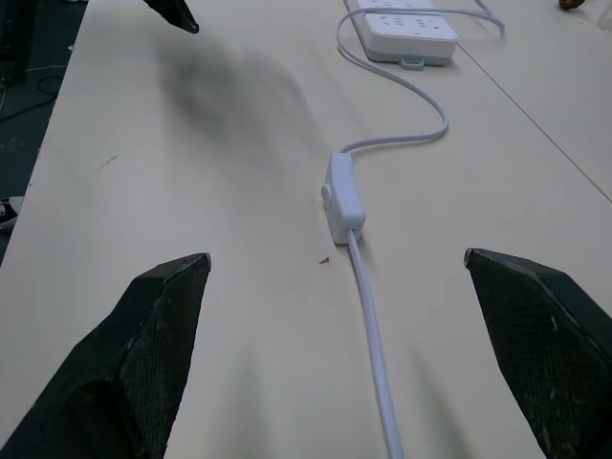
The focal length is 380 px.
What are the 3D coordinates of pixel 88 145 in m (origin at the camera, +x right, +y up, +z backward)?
(-0.144, 0.057, -0.253)

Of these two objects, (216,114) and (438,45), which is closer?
(216,114)

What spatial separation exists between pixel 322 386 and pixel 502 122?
0.288 metres

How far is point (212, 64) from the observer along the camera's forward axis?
1.100ft

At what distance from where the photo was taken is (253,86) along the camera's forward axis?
1.050 feet

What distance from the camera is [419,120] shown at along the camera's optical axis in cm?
31.7

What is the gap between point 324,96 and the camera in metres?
0.323

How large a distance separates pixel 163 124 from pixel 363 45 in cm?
22.1

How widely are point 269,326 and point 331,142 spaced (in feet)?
0.510

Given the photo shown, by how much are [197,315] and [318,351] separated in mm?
99

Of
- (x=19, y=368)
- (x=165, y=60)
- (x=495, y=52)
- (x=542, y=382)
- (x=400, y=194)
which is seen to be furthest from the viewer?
(x=495, y=52)

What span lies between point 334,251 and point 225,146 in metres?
0.113

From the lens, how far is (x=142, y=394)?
62 mm

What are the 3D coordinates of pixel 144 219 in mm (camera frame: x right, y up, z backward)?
(-91, 6, -218)

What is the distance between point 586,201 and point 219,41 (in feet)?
1.134

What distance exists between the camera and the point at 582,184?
0.958ft

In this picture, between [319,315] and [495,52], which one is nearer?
[319,315]

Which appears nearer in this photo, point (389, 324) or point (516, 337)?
point (516, 337)

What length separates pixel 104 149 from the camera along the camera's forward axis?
252mm

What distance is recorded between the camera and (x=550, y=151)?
31.5cm

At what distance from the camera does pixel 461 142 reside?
12.02 inches

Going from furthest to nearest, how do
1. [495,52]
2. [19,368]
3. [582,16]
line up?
[582,16] > [495,52] > [19,368]

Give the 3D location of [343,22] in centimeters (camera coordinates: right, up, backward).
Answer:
(4.8, 23.3, -42.1)
